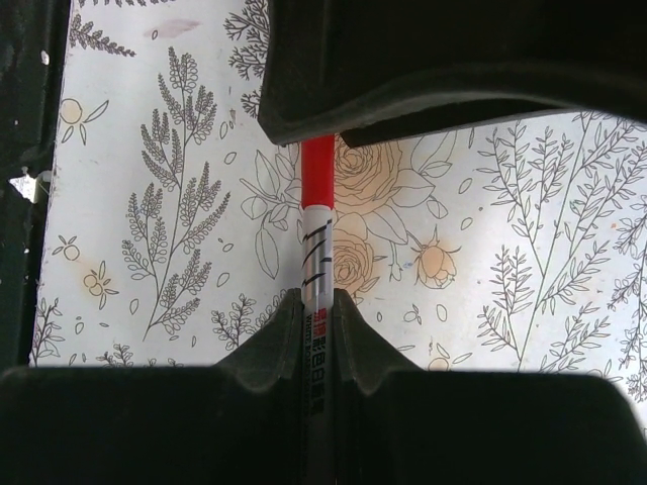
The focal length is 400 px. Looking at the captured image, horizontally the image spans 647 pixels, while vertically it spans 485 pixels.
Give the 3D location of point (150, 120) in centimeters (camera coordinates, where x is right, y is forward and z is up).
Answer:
(-6.3, 14.4, 4.6)

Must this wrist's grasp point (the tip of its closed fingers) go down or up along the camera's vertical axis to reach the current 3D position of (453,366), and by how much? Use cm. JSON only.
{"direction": "down", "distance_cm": 3.4}

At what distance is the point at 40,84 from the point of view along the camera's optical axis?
0.140 metres

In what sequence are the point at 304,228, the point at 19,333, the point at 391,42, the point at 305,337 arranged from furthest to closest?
the point at 19,333 > the point at 304,228 > the point at 305,337 > the point at 391,42

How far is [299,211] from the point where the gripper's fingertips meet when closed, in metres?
0.035

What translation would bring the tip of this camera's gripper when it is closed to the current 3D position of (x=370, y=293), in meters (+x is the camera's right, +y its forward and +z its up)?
(0.021, 0.016, 0.000)

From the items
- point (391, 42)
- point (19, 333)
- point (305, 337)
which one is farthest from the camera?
point (19, 333)

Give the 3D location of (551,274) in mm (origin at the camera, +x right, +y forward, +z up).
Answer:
(99, 172, -12)

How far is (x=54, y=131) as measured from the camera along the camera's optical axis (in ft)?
0.469

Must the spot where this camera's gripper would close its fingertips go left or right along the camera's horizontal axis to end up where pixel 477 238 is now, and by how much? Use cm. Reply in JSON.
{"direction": "right", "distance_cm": 6.6}

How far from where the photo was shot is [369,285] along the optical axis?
165 mm

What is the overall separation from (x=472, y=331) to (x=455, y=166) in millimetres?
73

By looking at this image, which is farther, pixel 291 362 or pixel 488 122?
pixel 488 122

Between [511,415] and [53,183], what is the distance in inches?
6.53

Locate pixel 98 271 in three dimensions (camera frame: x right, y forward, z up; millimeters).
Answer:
(-87, 153, -9)

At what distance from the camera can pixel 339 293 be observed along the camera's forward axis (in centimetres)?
13.4

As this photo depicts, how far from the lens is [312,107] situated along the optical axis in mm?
95

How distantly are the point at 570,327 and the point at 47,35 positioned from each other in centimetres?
24.0

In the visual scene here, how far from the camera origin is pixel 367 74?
7.8 cm

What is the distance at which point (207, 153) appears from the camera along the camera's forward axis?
148mm

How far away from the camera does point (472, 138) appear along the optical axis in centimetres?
15.7

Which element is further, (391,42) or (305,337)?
(305,337)

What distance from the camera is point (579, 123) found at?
160 mm

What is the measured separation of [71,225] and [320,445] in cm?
12.1

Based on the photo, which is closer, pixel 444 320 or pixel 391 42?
pixel 391 42

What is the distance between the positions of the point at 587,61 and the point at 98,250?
0.525ft

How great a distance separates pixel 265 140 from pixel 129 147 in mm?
50
